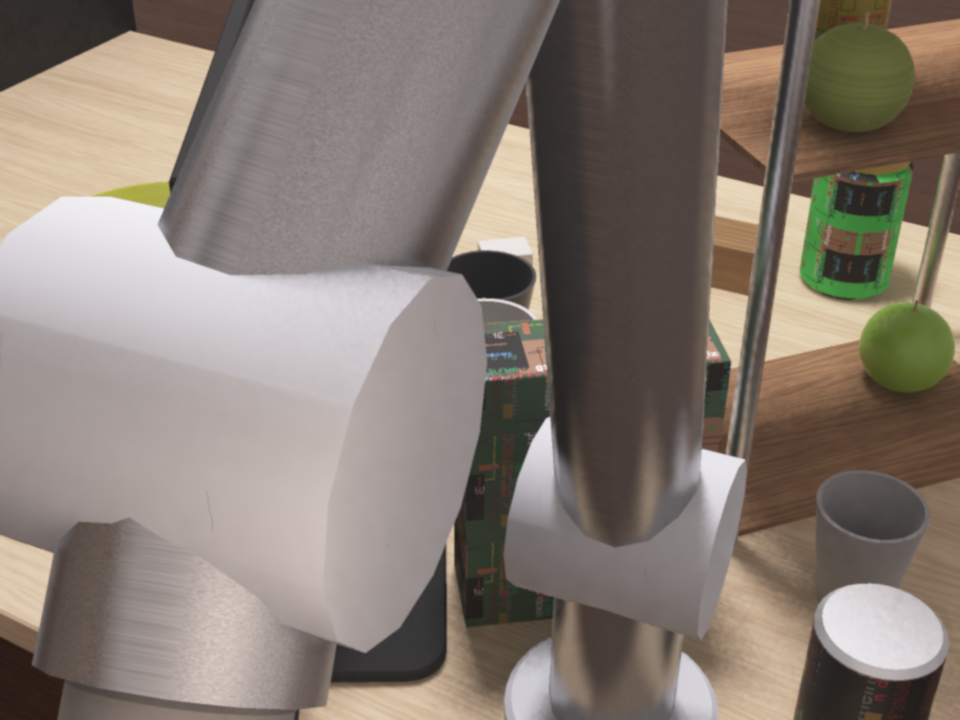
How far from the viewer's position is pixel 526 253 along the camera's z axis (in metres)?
1.265

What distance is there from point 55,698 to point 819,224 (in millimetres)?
1197

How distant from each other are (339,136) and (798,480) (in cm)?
77.1

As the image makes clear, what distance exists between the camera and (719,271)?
125.9 cm

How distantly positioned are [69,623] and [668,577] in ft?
1.353

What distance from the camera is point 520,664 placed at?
2.761 ft

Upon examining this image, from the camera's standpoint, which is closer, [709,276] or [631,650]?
[709,276]

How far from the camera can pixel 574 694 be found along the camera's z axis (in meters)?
0.777

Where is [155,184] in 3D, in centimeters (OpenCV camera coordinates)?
(-31.8, -17.2, 133.8)

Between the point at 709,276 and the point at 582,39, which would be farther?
the point at 709,276

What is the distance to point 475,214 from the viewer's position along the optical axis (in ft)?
4.544

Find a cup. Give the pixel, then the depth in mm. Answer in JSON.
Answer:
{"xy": [868, 517], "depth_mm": 935}

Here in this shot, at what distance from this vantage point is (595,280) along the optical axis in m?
0.556

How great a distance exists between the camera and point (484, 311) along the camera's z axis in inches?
42.62

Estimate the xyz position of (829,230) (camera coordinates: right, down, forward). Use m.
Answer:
(0.313, -0.116, 1.222)

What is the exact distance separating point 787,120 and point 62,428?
1.863 feet

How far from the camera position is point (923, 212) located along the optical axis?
2.949 m

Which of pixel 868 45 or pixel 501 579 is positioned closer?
pixel 868 45
